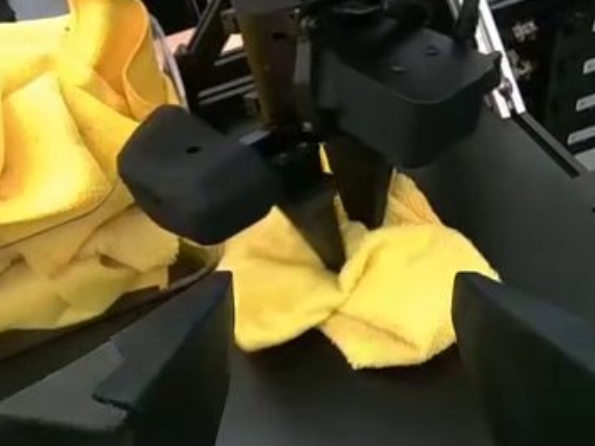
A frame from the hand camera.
Need depth of the towel at pixel (386, 307) from the camera. [metres] -> 0.260m.
Depth of pixel (302, 268) from the viewer, in metres? -> 0.287m.
Judging by depth only, is pixel (423, 63) nearer to the viewer than pixel (464, 206)? (Y/N) -> Y.
Am I right that pixel (169, 187) is closer to the camera than pixel (270, 382), or not? (Y/N) -> Y.
I need the actual distance from the towel at pixel (386, 307) to pixel (423, 63), not the on-screen one. [metres] -> 0.115m.
What's the depth of pixel (425, 337) in this frame, in metres? -> 0.251m.
